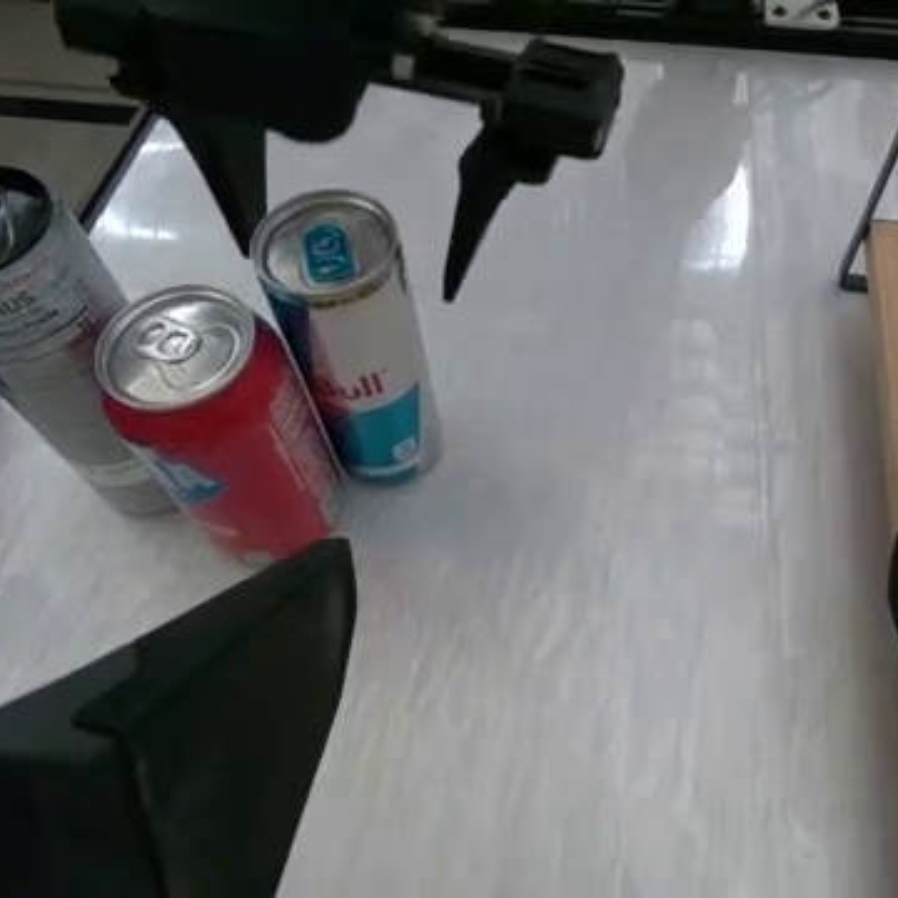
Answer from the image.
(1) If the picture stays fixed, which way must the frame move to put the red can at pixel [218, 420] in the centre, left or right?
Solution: left
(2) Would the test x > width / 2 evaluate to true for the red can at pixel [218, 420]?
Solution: no
